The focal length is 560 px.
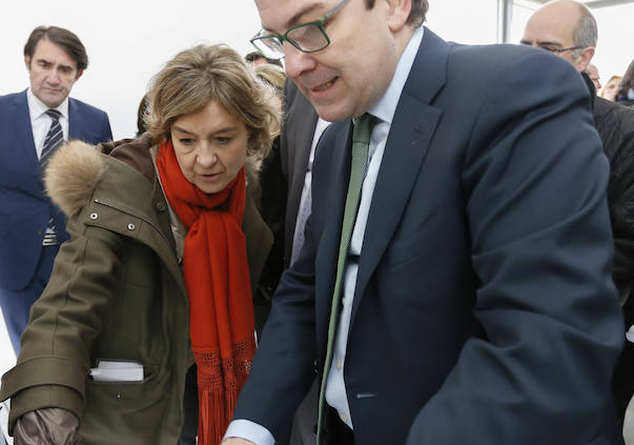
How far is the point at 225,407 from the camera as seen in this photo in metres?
1.30

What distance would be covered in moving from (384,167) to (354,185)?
0.32 feet

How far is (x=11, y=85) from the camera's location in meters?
2.89

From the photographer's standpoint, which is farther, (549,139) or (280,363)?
(280,363)

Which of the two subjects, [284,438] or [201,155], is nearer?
[284,438]

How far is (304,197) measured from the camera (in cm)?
152

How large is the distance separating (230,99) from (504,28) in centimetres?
613

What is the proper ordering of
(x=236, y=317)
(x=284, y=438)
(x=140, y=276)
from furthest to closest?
(x=236, y=317)
(x=140, y=276)
(x=284, y=438)

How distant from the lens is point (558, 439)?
0.55 metres

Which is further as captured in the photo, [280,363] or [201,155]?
[201,155]

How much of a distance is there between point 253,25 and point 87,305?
142 inches

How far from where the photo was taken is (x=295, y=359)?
0.91m

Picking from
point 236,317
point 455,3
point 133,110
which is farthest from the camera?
point 455,3

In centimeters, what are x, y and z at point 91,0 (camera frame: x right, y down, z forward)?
(-132, -130, 320)

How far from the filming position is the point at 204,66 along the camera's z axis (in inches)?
47.8

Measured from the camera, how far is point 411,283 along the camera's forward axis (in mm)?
680

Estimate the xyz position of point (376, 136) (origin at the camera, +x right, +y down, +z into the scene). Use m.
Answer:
(0.08, -0.12, 0.80)

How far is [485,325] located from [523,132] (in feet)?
0.67

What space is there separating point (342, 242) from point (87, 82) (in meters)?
2.96

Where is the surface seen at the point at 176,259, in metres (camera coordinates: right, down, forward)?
(-0.30, 0.08, 1.15)

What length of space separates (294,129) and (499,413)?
117cm

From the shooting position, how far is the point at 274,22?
0.74m

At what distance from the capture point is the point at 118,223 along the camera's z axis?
103cm
